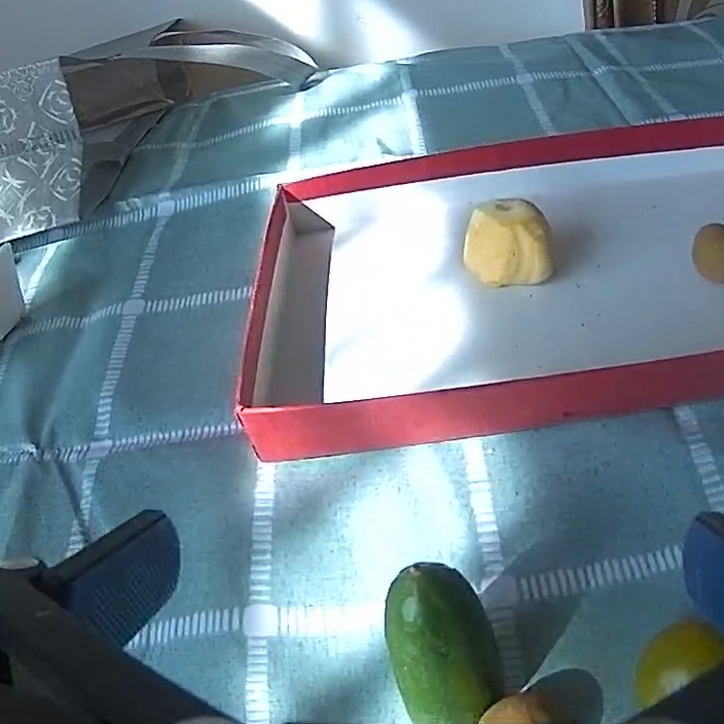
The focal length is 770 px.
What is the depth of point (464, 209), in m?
0.443
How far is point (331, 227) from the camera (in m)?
0.452
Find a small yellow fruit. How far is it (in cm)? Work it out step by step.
Pixel: (510, 242)
Endpoints: (504, 200), (509, 285)
Span in the image = sqrt((509 - 504)^2 + (285 - 200)^2) = 85 px
Actual span ≈ 4.2 cm
Distance from the camera = focal length * actual span / span in the image = 770 * 4.2 / 85 = 38.0 cm
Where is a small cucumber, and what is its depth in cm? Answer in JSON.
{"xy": [442, 646], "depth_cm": 20.2}
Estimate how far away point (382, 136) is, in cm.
53.5
